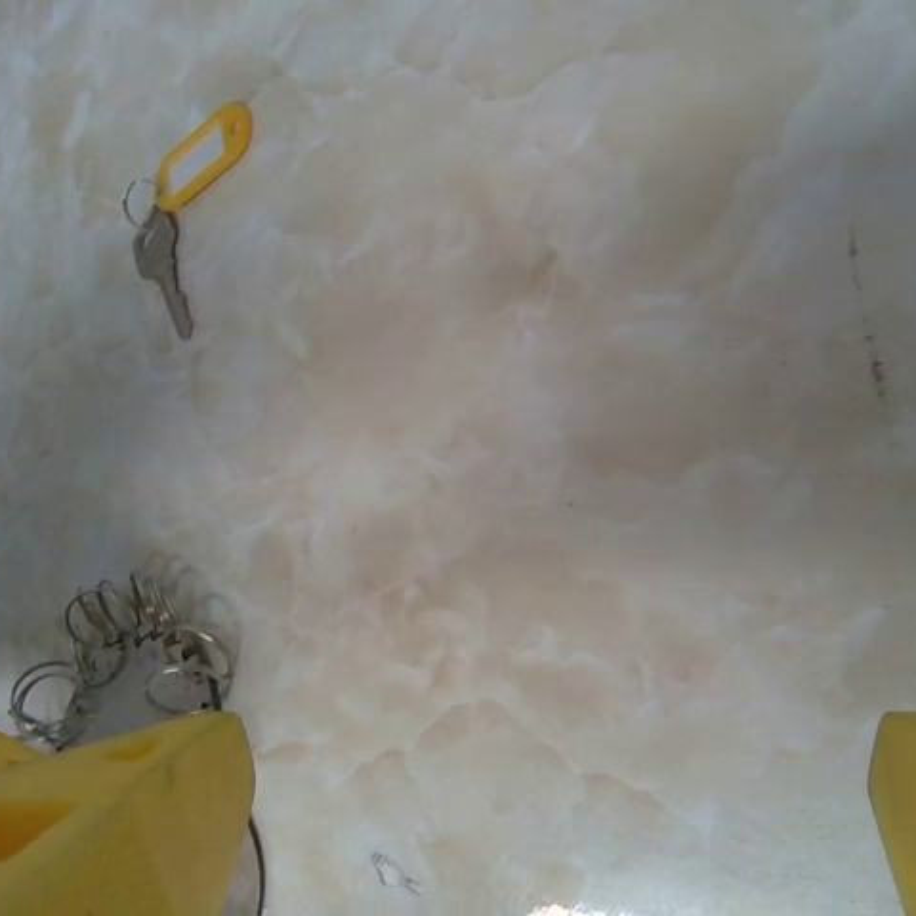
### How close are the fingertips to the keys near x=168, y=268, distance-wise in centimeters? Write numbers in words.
twenty-four centimetres

